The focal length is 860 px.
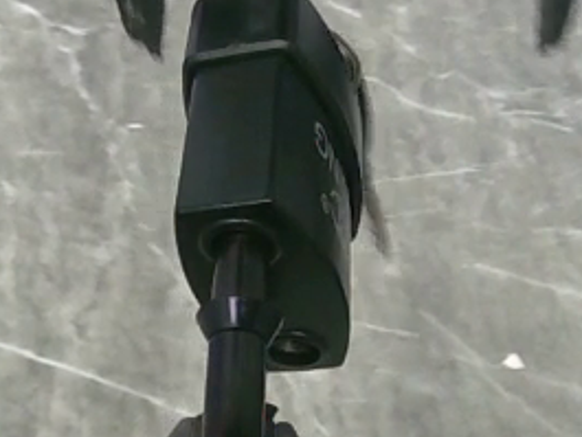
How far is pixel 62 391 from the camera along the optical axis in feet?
1.473

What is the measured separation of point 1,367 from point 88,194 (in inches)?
4.51

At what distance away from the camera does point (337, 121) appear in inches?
6.04

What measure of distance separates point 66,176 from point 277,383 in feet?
0.608

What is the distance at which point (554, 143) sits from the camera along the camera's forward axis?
496 mm

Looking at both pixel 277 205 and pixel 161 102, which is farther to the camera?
pixel 161 102

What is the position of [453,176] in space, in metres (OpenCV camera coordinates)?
(0.091, -0.022, 0.492)

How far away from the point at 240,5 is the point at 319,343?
2.40 inches

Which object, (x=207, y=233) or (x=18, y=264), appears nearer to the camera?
(x=207, y=233)

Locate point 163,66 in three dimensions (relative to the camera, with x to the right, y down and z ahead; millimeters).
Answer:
(-80, -93, 554)

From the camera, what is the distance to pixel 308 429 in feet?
1.395

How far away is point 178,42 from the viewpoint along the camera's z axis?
0.562 metres

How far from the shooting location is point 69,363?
45.7cm

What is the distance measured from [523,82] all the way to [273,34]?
1.320 feet

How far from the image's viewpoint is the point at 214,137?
138 mm

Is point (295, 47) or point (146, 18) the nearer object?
point (295, 47)

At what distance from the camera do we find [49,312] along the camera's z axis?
474mm

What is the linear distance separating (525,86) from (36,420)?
1.101ft

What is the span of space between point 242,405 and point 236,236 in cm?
2.7

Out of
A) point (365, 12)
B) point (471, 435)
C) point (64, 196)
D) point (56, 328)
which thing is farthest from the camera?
point (365, 12)

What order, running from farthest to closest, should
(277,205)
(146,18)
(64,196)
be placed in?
(64,196), (146,18), (277,205)

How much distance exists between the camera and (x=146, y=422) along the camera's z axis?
436mm

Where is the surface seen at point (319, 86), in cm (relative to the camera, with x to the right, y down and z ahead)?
(0.5, -2.2, 14.9)
